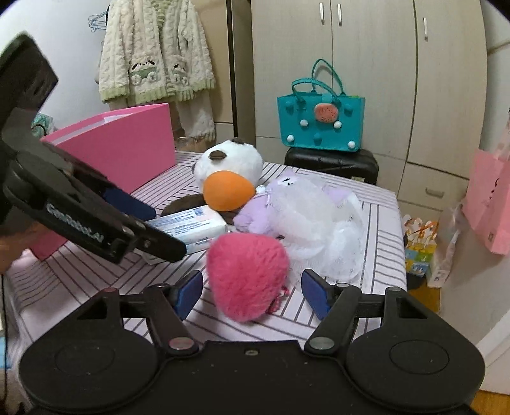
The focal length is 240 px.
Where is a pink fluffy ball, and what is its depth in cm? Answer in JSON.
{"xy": [247, 274], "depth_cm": 13.0}
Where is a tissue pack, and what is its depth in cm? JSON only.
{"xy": [191, 226], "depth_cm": 20.7}
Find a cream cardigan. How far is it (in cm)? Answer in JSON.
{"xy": [156, 50], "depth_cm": 78.6}
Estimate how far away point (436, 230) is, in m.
0.831
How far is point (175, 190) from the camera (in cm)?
31.7
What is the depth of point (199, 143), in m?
1.223
